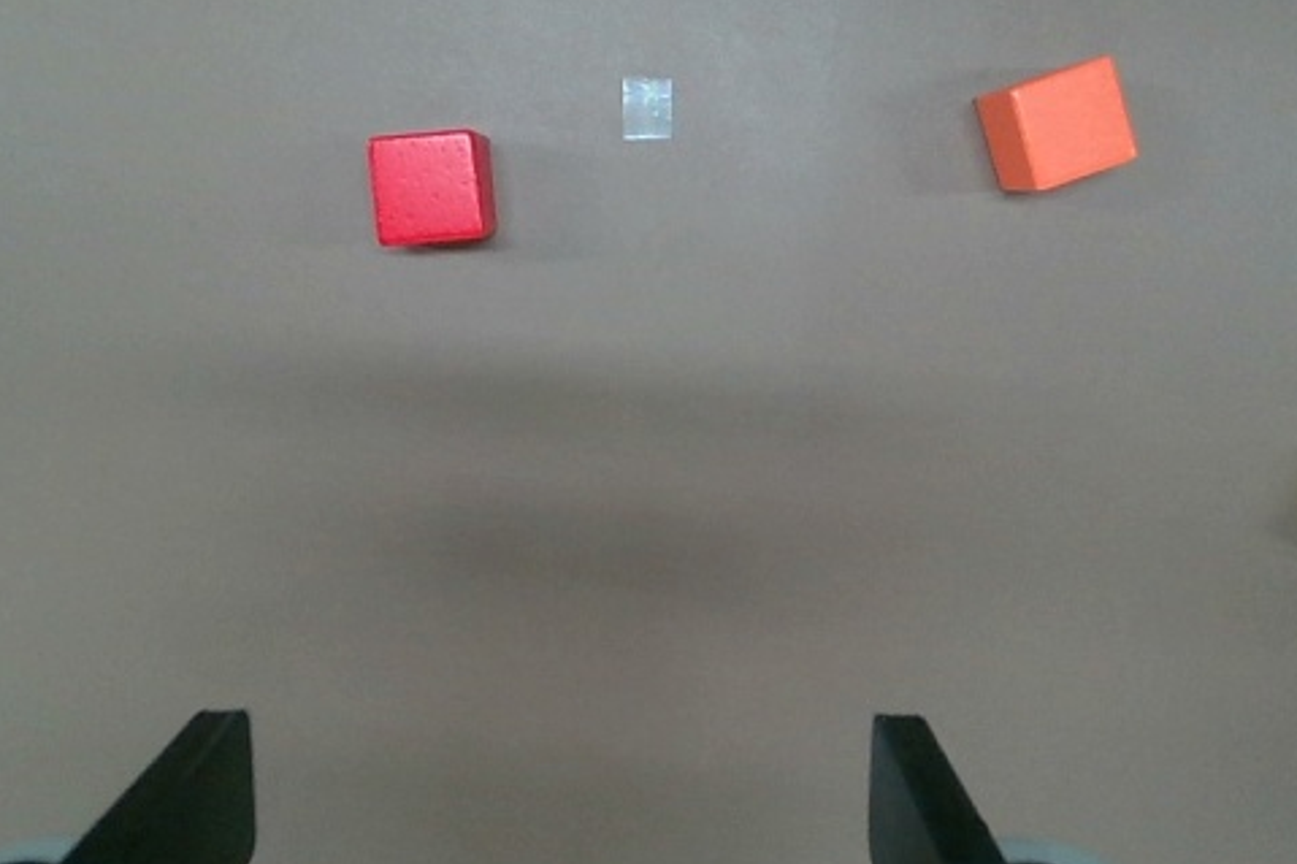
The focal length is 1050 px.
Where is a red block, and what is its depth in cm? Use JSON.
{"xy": [434, 196], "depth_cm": 47.5}
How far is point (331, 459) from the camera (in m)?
0.543
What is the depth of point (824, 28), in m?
0.514
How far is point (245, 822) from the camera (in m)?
0.150
